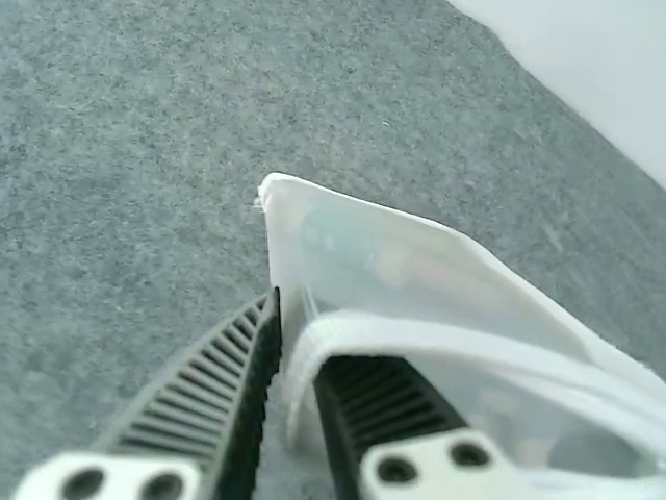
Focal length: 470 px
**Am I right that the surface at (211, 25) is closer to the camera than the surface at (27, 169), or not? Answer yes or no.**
No.

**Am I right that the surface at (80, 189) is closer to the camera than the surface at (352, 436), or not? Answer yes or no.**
No.

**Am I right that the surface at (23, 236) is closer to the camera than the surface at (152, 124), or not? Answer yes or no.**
Yes.

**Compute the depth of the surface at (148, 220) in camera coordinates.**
Roughly 10.5 inches.

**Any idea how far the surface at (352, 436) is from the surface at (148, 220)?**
Close to 8.6 inches.

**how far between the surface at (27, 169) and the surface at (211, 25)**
I'd say 6.3 inches.

